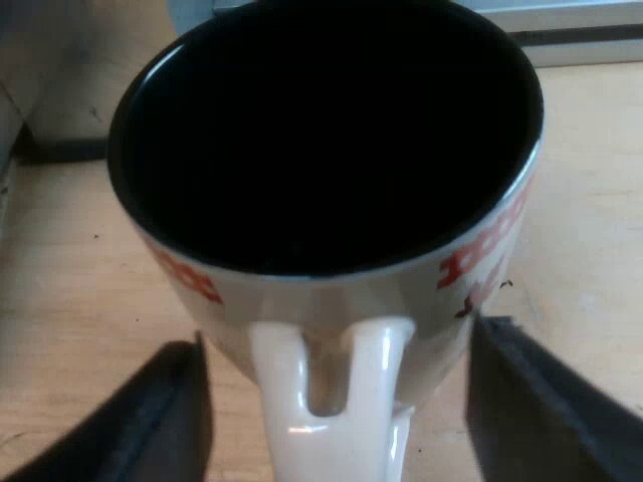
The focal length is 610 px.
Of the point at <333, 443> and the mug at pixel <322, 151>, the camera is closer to the point at <333, 443>.
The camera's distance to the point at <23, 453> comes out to nineteen centimetres.
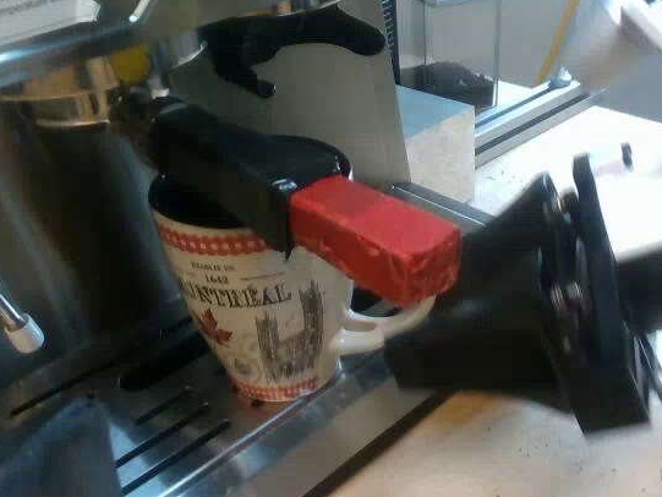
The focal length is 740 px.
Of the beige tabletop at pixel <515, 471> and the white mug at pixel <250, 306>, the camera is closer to the white mug.
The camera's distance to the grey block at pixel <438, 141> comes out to fifty-three centimetres.
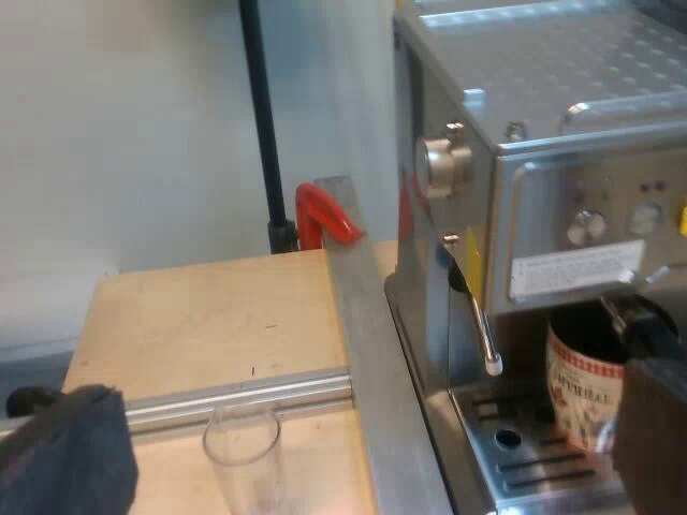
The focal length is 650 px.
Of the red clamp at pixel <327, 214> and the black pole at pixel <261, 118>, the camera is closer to the red clamp.
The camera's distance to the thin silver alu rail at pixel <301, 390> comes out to fifty-eight centimetres.
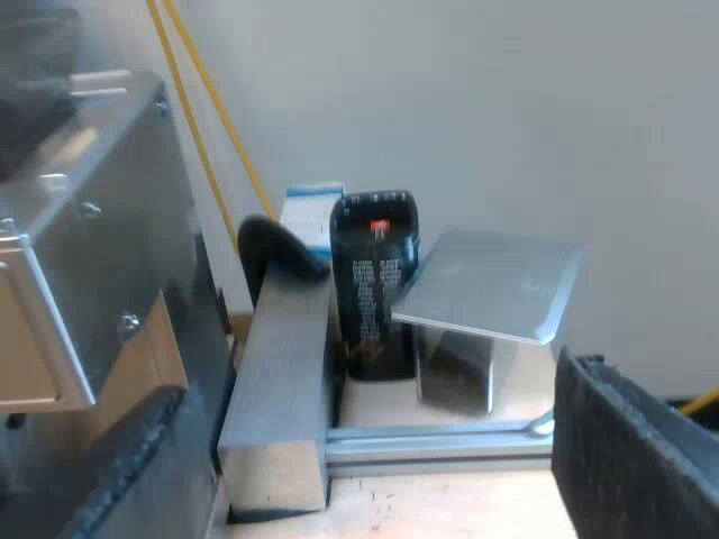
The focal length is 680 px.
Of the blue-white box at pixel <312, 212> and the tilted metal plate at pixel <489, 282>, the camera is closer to the tilted metal plate.
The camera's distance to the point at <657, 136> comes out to one hundred ten centimetres.
